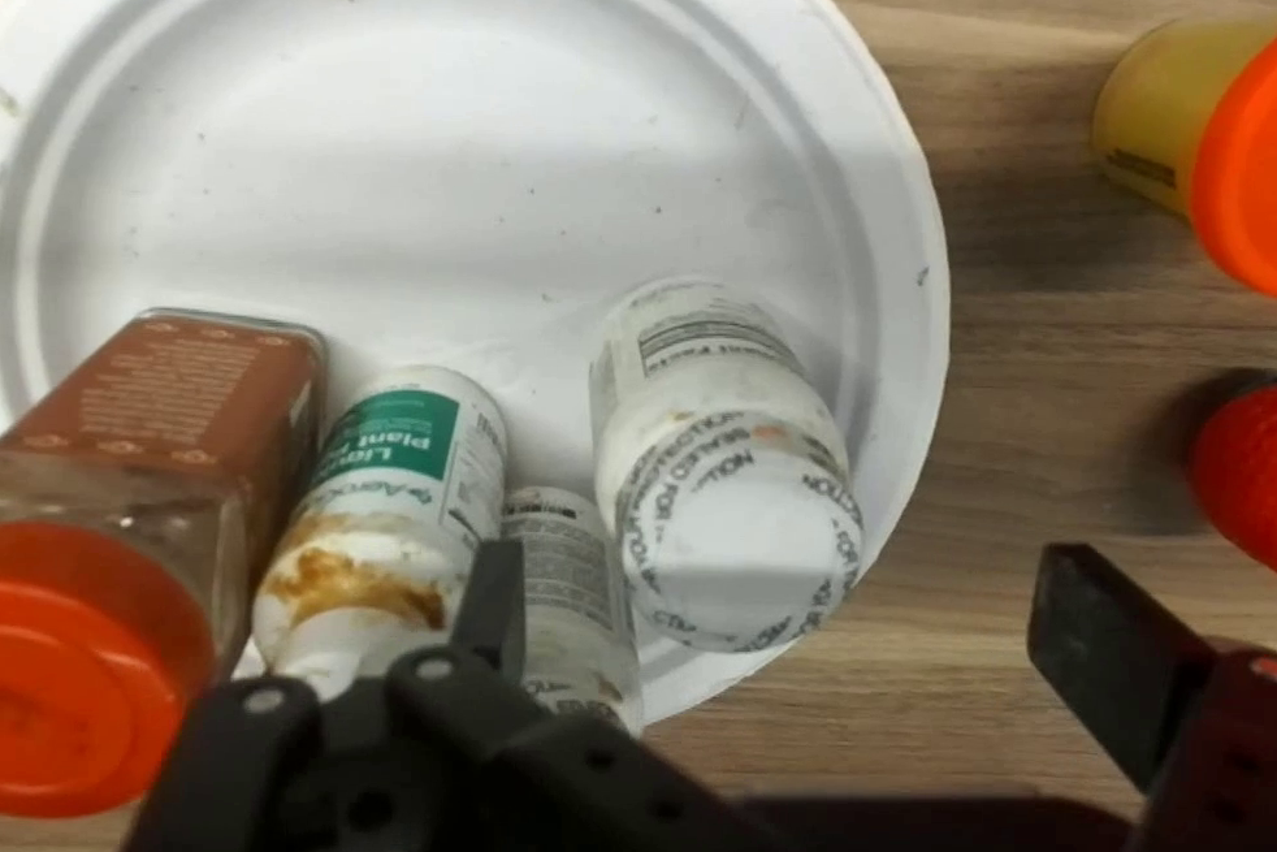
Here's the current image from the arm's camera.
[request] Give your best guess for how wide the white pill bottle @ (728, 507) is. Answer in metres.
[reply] around 0.044 m
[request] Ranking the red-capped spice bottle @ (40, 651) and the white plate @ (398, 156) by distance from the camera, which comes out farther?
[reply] the white plate
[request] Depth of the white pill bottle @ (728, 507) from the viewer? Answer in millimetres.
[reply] around 151 mm
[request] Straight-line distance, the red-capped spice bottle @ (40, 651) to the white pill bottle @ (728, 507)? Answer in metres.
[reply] around 0.099 m
